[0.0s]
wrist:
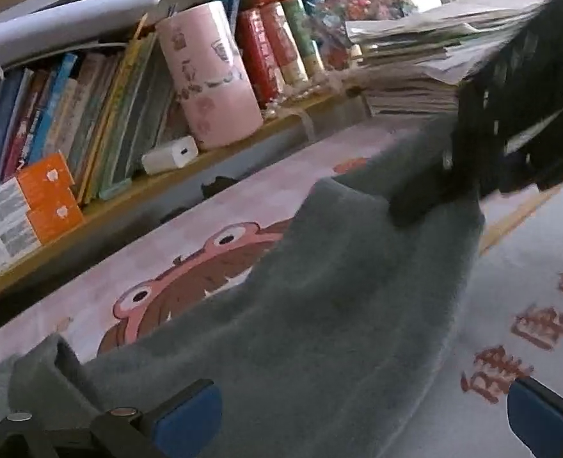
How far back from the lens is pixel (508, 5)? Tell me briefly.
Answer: Maybe 48.1 centimeters.
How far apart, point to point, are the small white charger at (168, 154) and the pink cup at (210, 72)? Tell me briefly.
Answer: It's about 9.8 centimeters.
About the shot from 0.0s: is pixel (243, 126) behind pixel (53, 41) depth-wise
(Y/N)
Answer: Y
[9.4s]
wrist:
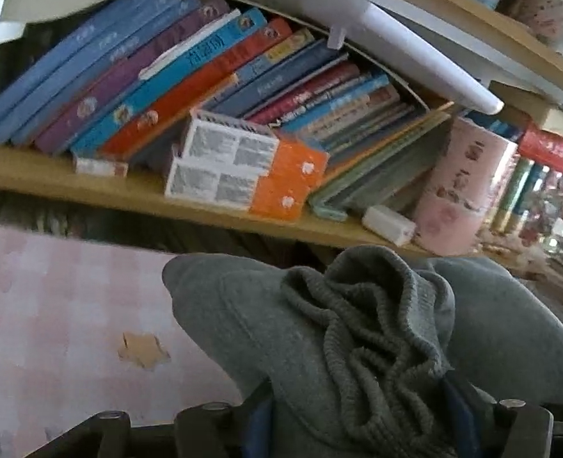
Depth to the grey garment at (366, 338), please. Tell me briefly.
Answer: 13.4 centimeters or so.
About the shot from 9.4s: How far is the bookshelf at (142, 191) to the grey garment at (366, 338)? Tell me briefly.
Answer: That's roughly 35.5 centimeters.
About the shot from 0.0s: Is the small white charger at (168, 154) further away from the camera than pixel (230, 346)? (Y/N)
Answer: Y
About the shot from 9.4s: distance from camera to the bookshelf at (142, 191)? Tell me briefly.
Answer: Close to 44.5 centimeters.
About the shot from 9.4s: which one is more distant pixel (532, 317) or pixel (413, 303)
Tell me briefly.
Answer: Pixel (532, 317) sits farther back.
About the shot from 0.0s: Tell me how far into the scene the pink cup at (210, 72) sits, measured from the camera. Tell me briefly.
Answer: It's roughly 50.0 centimeters from the lens.
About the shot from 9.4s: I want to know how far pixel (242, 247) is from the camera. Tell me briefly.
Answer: Roughly 51.5 centimeters.
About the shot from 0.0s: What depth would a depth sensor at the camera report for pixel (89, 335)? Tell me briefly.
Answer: 33.9 centimeters.
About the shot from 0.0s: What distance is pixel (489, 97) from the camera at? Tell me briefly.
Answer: About 15.1 centimeters from the camera.
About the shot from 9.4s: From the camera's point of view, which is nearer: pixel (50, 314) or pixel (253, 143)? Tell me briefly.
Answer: Pixel (50, 314) is closer to the camera.
